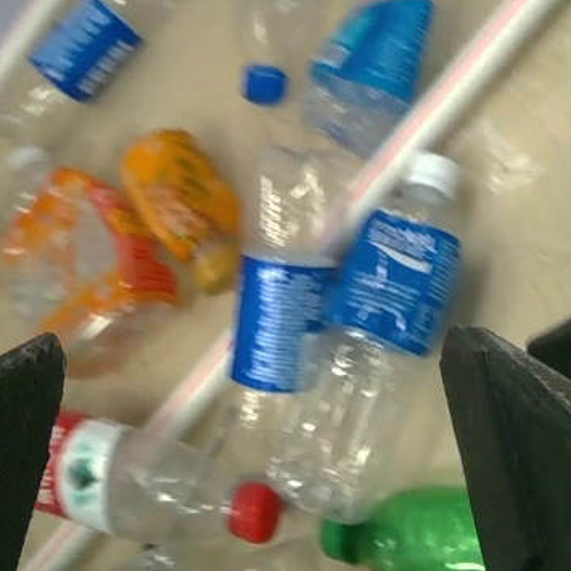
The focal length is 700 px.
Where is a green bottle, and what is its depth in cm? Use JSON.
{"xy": [417, 546], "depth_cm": 35.8}
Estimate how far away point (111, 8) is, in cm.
57.1
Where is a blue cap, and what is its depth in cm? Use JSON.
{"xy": [264, 79], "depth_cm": 47.5}
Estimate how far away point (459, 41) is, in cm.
45.8
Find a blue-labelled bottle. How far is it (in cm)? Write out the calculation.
Position in the image: (335, 468)
Opposite edges: (320, 515), (440, 157)
Size in the image = sqrt((440 - 320)^2 + (515 - 157)^2) = 378 px
Physical size: about 21.4 cm
Depth = focal length * physical size / size in the image = 700 * 21.4 / 378 = 39.6 cm
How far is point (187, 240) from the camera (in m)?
0.468
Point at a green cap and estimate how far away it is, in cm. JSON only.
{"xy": [335, 533], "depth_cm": 40.3}
